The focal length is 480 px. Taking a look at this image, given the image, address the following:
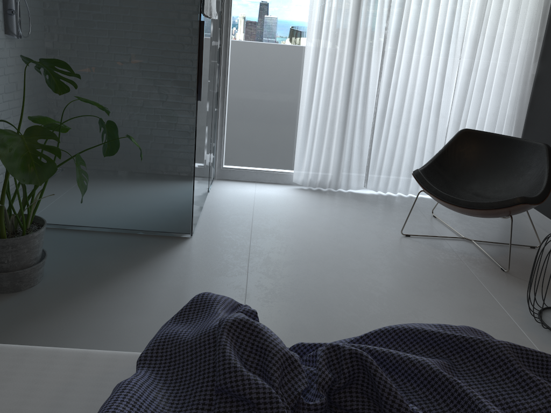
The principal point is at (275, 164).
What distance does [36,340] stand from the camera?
1.86 m

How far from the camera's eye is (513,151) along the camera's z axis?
10.7 ft

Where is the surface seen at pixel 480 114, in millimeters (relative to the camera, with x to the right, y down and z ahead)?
(1674, -402, 3877)

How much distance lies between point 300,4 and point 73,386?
3.26 metres

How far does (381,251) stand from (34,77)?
2253 mm

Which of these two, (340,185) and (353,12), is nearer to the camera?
(353,12)

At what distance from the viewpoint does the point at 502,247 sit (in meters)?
3.13

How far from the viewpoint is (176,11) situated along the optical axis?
255 centimetres

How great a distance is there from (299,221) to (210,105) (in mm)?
1033

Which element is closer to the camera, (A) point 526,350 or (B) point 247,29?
(A) point 526,350

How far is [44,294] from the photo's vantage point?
2.17m

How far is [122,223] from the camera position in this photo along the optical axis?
2.87 metres

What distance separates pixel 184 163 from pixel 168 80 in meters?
0.48

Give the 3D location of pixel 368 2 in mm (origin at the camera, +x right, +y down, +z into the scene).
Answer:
(708, -1227, 3605)

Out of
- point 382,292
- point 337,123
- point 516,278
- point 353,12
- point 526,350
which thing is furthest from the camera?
point 337,123

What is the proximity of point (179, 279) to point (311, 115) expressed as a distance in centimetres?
190

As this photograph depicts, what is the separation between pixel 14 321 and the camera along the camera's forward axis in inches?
77.4

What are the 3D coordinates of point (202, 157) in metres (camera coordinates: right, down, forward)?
(-0.48, -0.04, 3.09)

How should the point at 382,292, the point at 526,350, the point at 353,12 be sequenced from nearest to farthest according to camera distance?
the point at 526,350
the point at 382,292
the point at 353,12

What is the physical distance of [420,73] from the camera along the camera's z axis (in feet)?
12.5

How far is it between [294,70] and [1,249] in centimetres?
252

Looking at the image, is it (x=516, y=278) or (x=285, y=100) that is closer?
(x=516, y=278)

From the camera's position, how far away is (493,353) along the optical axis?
974 mm
